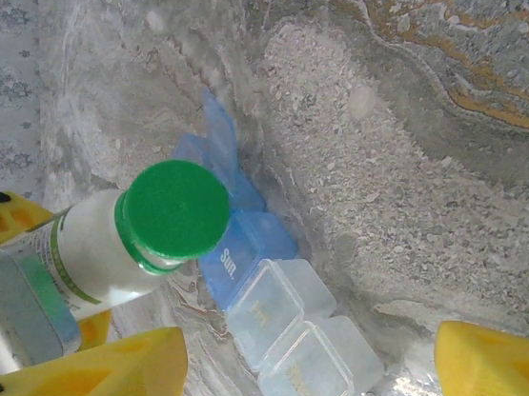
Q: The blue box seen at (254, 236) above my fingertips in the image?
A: yes
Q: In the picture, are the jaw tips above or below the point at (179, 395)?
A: above
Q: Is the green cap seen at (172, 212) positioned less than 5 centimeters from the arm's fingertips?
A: no
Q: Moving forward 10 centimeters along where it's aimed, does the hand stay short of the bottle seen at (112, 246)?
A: no
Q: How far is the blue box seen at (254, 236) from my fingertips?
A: 6.1 centimeters
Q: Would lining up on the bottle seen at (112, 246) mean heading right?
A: no
